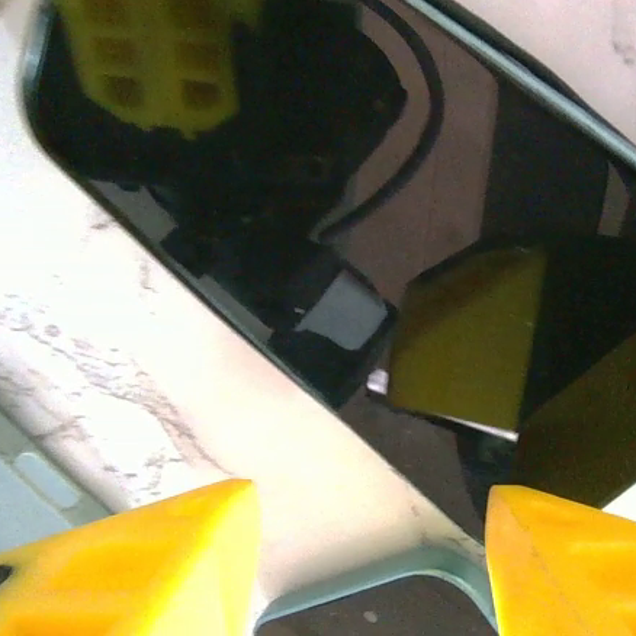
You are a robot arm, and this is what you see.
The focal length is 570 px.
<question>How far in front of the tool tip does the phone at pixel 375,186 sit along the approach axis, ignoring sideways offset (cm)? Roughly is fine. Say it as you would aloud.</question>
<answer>Four centimetres</answer>
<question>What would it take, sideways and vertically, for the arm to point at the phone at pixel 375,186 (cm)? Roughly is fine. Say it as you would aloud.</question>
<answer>Zero centimetres to the right / four centimetres up</answer>
